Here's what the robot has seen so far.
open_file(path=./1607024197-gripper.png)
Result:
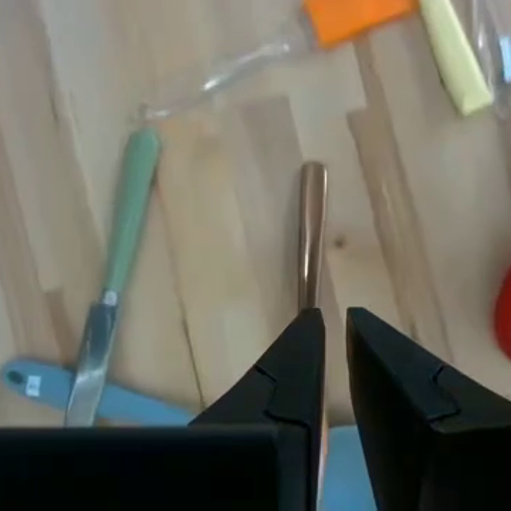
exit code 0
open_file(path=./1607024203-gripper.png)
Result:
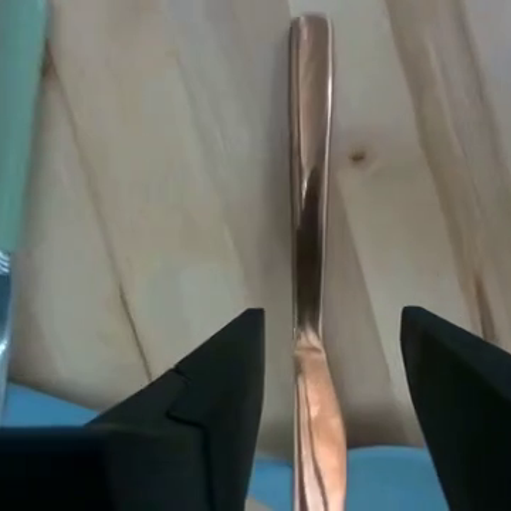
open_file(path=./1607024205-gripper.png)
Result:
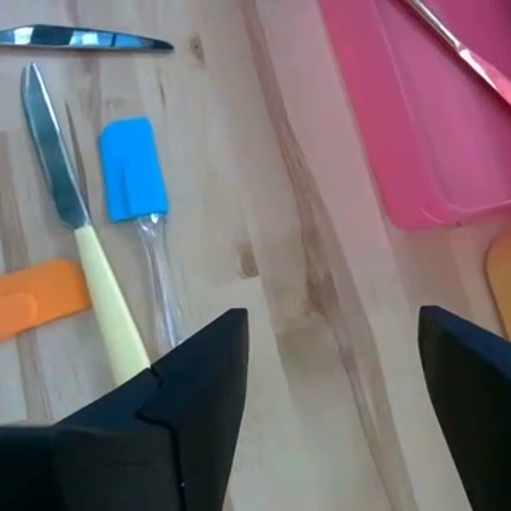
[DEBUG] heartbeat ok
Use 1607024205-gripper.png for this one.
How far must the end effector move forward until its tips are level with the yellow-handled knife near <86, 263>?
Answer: The yellow-handled knife near <86, 263> is 0.131 m ahead.
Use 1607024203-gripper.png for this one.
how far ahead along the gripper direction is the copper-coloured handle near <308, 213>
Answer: About 0.062 m.
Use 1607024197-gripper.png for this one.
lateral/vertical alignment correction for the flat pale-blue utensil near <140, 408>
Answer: 0.107 m left and 0.130 m down, then it's aligned.
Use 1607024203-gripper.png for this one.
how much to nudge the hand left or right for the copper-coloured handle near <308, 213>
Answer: 0.007 m left, approximately.
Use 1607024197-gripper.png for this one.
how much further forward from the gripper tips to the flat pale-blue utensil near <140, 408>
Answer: Around 0.131 m forward.
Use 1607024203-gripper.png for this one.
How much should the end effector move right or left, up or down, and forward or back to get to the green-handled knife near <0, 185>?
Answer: Travel 0.121 m left, 0.019 m up and 0.072 m forward.
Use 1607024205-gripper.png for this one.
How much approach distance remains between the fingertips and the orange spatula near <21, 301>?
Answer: Estimated 0.112 m.
